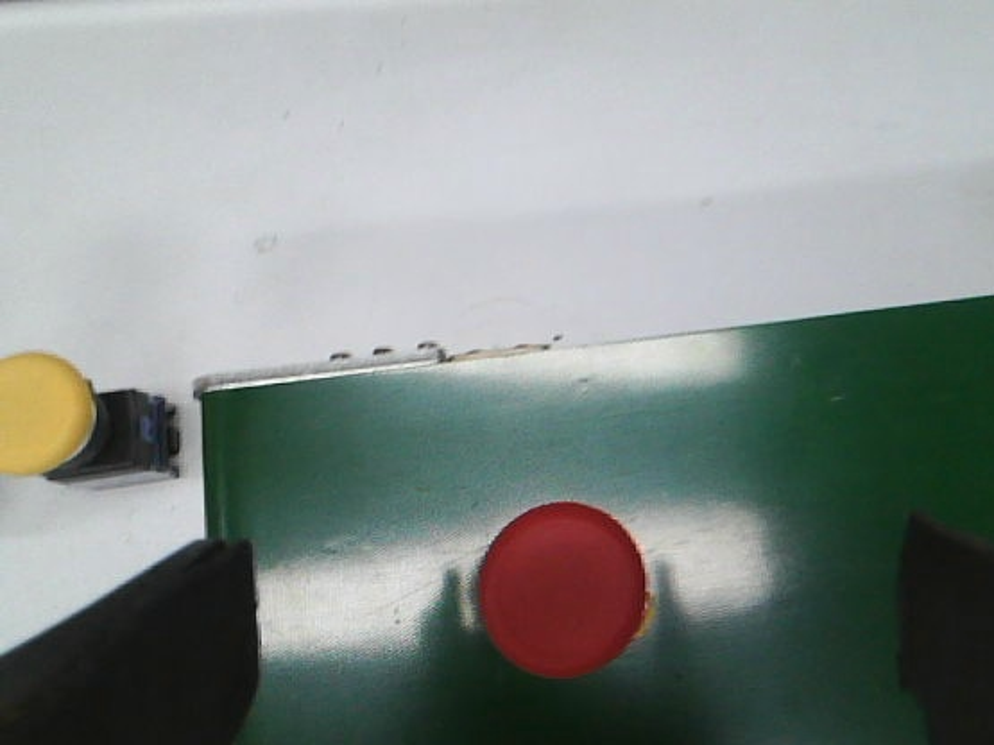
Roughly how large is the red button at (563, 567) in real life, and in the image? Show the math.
Actual size: about 3.6 cm
Opposite edges: (563, 502), (563, 677)
Size in the image = 677 - 502 = 175 px
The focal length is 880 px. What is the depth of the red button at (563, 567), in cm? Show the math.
Depth = focal length * actual size / size in the image = 880 * 3.6 / 175 = 18.1 cm
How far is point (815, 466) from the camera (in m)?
0.274
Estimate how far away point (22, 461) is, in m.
0.266
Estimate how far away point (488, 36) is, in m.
0.380
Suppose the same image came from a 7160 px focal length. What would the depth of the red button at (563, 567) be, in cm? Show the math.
Depth = focal length * actual size / size in the image = 7160 * 3.6 / 175 = 147.3 cm
